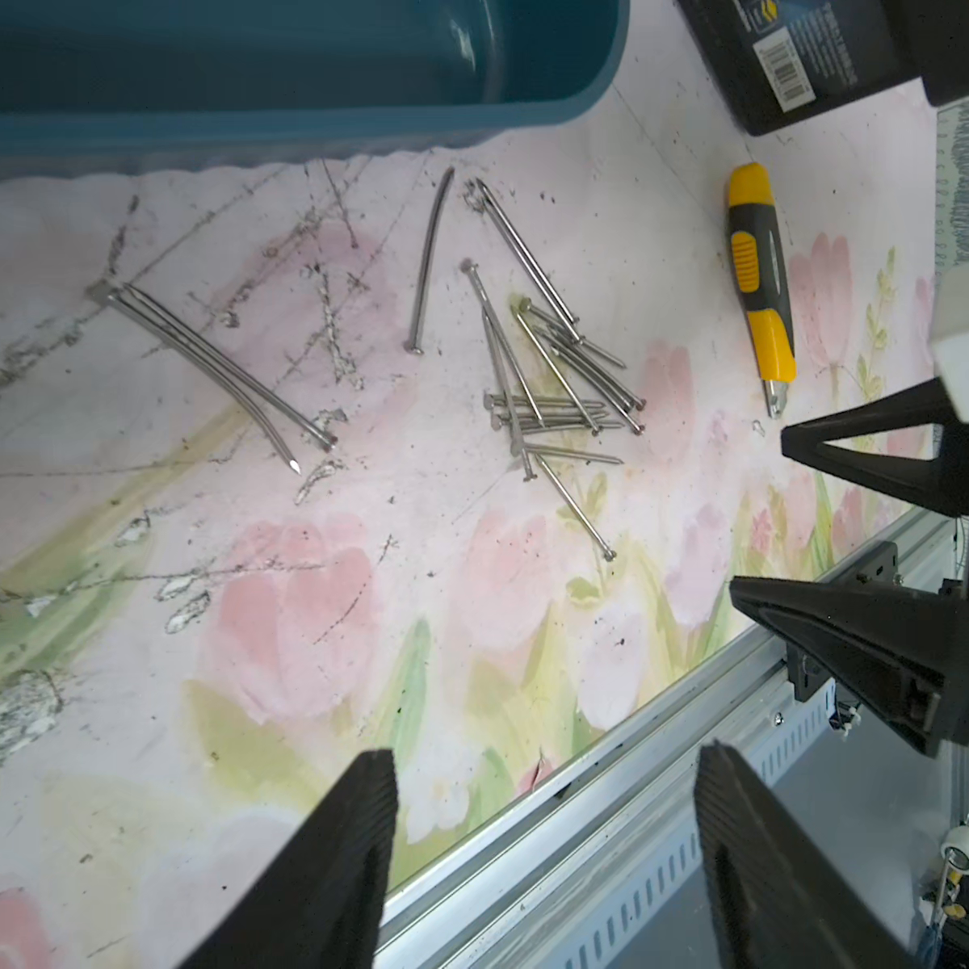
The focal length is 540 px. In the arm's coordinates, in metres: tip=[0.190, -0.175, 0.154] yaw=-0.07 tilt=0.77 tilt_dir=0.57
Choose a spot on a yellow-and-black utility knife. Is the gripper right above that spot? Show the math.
Yellow-and-black utility knife: pixel (752, 213)
Spot straight below the gripper: (316, 603)
Error right in the image ≈ 0.249 m
Error up in the image ≈ 0.187 m
Image right, in the arm's axes = (cos(yaw), sin(yaw)) = (cos(-0.07), sin(-0.07)) = (0.998, -0.070)
Image up, in the arm's axes = (-sin(yaw), cos(yaw)) = (0.070, 0.998)
Move = error right * image right + error up * image up = 0.249 * (0.998, -0.070) + 0.187 * (0.070, 0.998) = (0.262, 0.169) m
Target = tip + move = (0.190, -0.175) + (0.262, 0.169) = (0.452, -0.006) m
Length of the move = sqrt(0.262^2 + 0.169^2) = 0.312 m
Lined up (within 0.02 m)? 0.312 >= 0.02, so no
